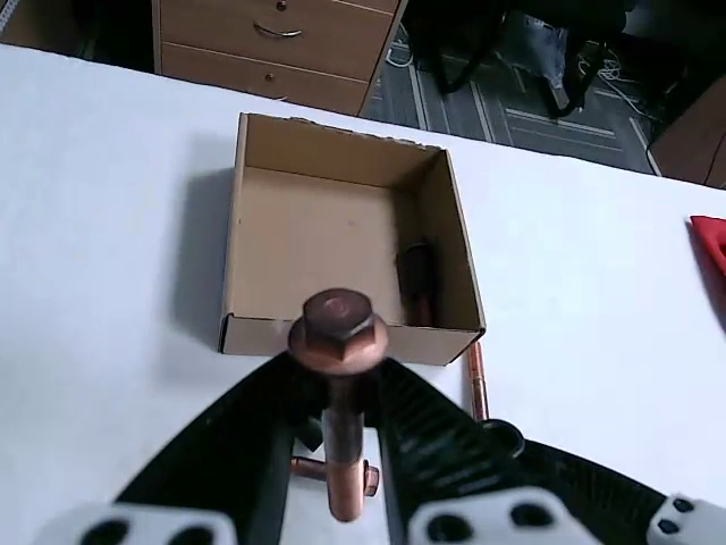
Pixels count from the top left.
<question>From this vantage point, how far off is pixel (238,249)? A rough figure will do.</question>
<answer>about 35 cm</answer>
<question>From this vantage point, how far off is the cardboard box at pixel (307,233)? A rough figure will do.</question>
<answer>about 37 cm</answer>
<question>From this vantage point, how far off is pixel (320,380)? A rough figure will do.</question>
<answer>about 12 cm</answer>
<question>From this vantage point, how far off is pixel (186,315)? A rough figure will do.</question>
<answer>about 31 cm</answer>
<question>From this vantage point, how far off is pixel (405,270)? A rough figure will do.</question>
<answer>about 37 cm</answer>
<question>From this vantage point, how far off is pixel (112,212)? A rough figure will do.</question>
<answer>about 34 cm</answer>
